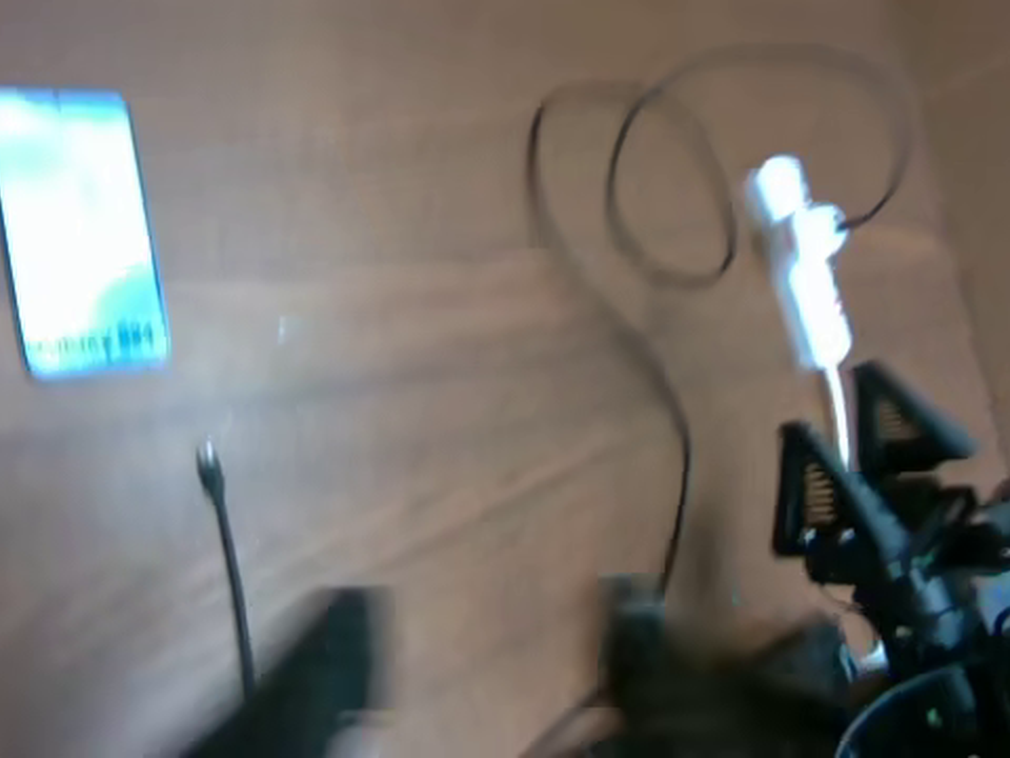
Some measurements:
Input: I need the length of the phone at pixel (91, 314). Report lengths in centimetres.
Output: Roughly 17.1 cm
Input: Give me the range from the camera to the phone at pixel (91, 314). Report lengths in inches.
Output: Roughly 15.3 in
